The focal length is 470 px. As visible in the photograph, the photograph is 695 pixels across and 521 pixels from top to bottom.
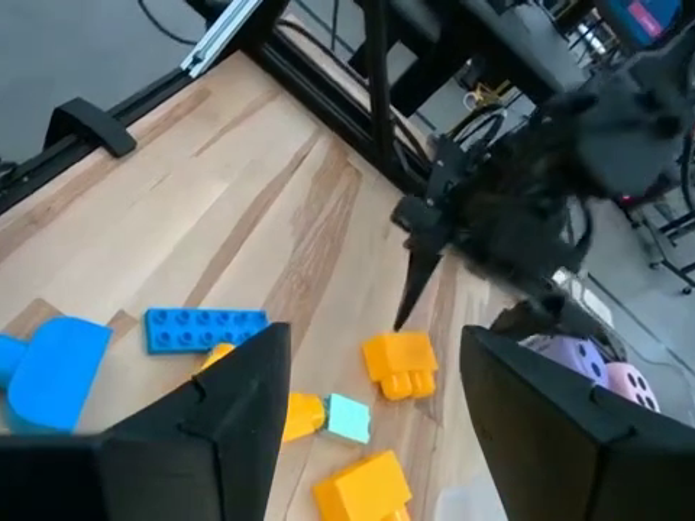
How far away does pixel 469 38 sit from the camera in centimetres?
90.4

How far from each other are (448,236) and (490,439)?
0.294 meters

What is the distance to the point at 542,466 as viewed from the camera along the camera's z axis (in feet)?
0.239

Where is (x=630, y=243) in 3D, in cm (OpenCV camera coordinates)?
(261.6, -15.4, 440.6)

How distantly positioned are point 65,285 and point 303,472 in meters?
0.214

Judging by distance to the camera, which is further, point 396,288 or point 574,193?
point 396,288

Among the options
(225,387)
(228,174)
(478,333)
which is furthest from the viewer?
(228,174)

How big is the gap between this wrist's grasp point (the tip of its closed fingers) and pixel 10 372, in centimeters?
23.1

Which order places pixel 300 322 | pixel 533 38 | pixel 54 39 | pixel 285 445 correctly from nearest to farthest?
pixel 285 445, pixel 300 322, pixel 533 38, pixel 54 39

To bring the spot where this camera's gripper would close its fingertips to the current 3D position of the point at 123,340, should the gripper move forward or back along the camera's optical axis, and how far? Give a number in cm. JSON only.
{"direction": "forward", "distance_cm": 20.5}

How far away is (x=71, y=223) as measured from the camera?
0.332 metres

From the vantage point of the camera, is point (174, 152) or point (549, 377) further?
point (174, 152)

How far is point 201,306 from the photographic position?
14.41 inches

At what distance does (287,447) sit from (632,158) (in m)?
0.309

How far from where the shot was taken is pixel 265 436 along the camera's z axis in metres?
0.082

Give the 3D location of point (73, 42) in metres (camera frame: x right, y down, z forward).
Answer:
(-0.934, -0.742, 1.561)

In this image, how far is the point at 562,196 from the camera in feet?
1.061

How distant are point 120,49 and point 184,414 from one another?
77.68 inches

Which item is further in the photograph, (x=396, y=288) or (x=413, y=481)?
(x=396, y=288)

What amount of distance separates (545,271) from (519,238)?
1.19 inches

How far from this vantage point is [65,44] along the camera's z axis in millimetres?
1543

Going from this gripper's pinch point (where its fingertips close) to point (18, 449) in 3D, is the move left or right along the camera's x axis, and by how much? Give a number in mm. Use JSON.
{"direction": "left", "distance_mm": 32}

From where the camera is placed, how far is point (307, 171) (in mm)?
538

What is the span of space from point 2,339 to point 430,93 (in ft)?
3.016

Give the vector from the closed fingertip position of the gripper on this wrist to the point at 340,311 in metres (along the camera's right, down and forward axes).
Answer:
(-0.014, 0.031, 0.348)

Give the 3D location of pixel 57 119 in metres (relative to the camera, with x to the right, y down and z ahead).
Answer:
(-0.236, -0.115, 0.372)

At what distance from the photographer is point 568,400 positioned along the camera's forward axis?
7.0 centimetres
